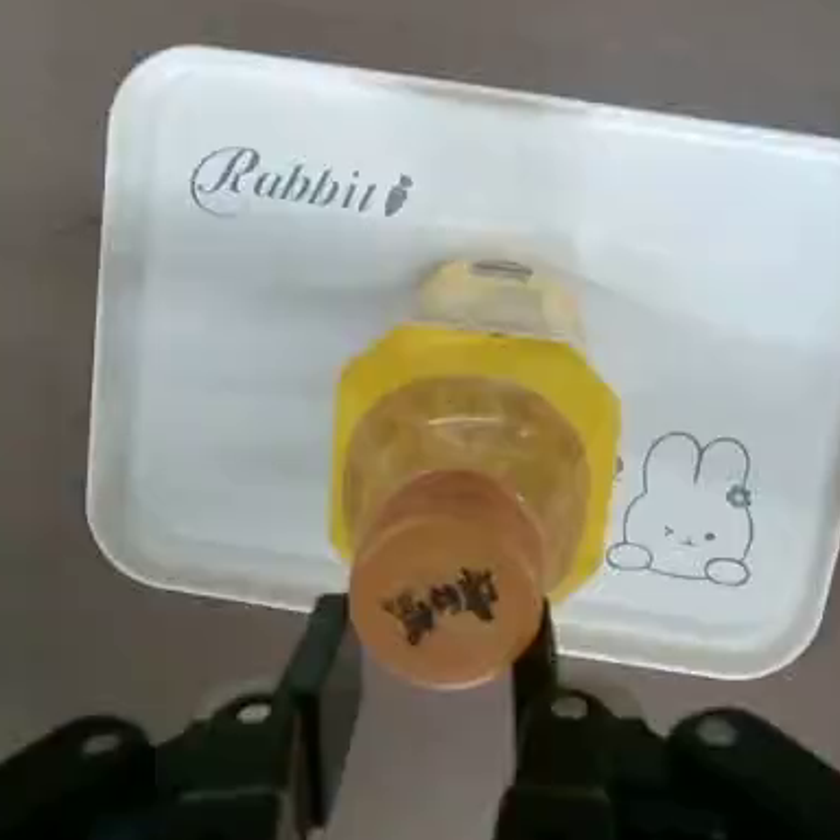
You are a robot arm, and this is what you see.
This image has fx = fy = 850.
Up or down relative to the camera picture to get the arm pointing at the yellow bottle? Up.
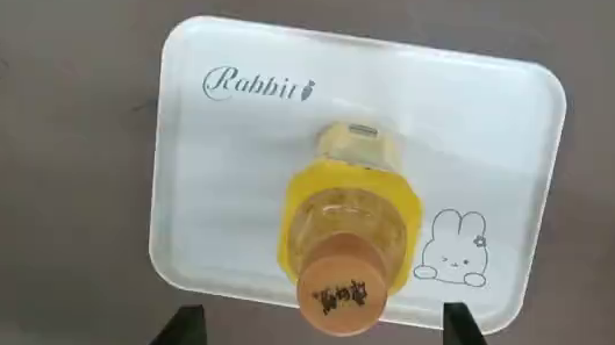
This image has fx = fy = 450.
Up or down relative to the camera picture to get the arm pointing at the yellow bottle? Up.
